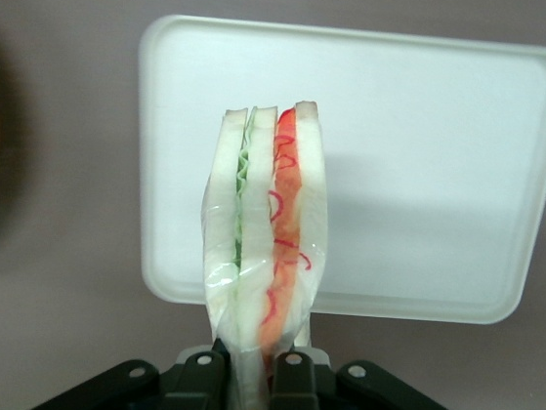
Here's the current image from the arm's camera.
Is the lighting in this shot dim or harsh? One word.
Dim
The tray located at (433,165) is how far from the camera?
~35.1 centimeters
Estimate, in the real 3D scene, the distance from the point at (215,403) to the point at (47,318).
~38.5 centimeters
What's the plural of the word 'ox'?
Oxen
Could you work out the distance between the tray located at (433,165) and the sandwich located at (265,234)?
~26.7 centimeters
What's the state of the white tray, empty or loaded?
Empty, nothing in it
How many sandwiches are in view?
There is one sandwich.
